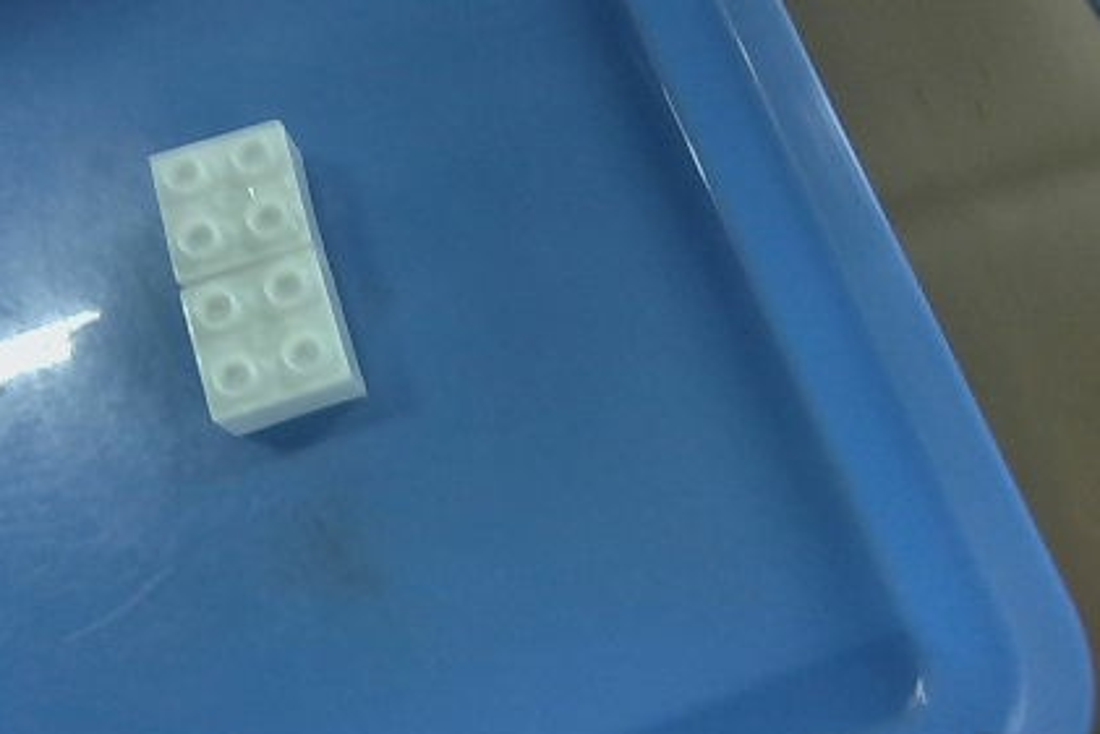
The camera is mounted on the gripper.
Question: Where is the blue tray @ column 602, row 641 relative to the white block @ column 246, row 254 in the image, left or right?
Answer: right

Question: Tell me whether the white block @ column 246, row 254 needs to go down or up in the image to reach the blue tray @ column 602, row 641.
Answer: down

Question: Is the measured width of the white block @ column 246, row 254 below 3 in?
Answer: yes

